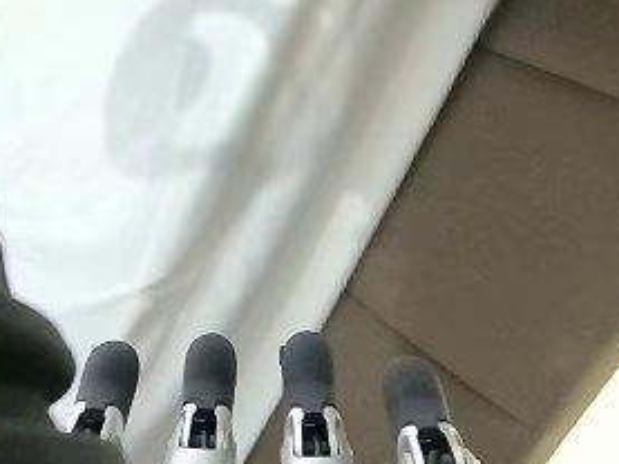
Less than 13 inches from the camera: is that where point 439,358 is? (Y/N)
N
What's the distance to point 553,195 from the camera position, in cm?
47.4 centimetres
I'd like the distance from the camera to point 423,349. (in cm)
50.5 centimetres
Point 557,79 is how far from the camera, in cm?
48.2 centimetres
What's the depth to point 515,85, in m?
0.497 metres
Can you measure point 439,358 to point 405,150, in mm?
149 millimetres
